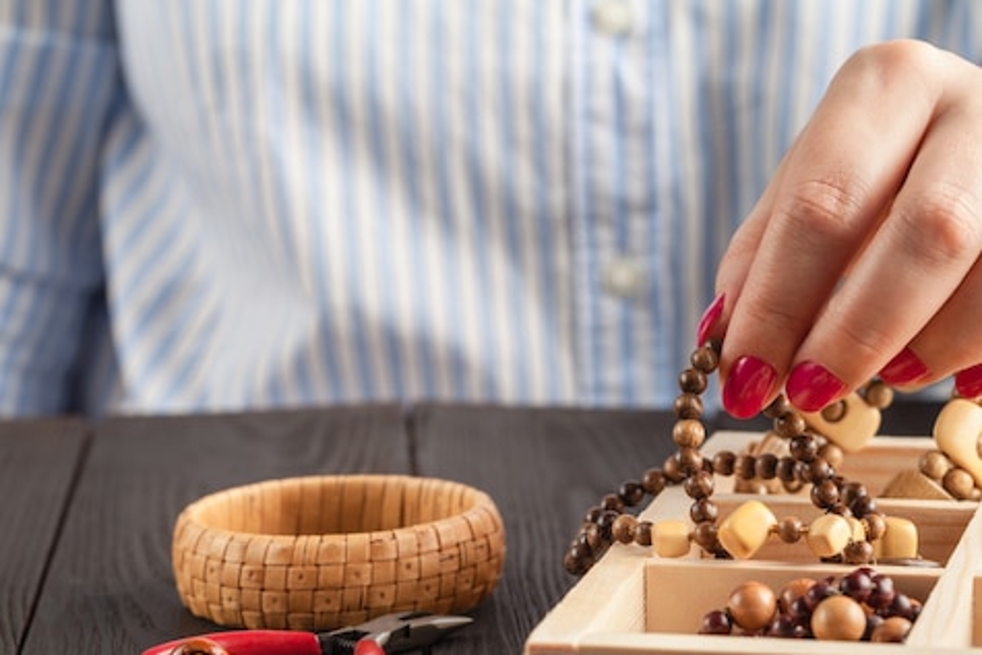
Measure the light beige bead at (970, 439) to the beaded necklace at (743, 468), straight line. Use centimetres. Roughly is fine.
6 centimeters.
distance camera the beaded necklace at (743, 468)
Use centimetres. Roughly is fine.
65 centimeters.
Is it the case that the point at (681, 649) is closer to the camera than the red-handled pliers at (333, 645)? Write 1 for yes and 0 for no.
1
please estimate depth for the light beige bead at (970, 439)
Use centimetres. Roughly is fine.
66 centimeters.
What's the length of the vector from the red-handled pliers at (333, 645) to the point at (639, 653) (centimetres)? Roughly is fine.
12 centimeters.
Which one is deeper in the image, the point at (350, 577) or the point at (639, 653)?
The point at (350, 577).
